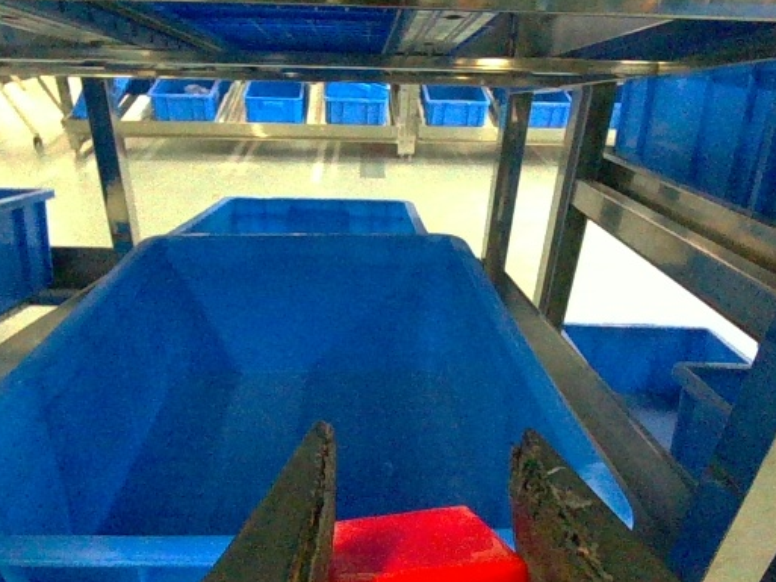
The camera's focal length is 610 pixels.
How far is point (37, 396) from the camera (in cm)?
36.5
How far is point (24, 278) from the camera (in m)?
1.019
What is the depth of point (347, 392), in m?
0.660
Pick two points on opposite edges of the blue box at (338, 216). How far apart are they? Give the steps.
Actual size ≈ 33.4 cm
Edges: (198, 216), (418, 216)
Apparent size = 418 - 198 = 220 px
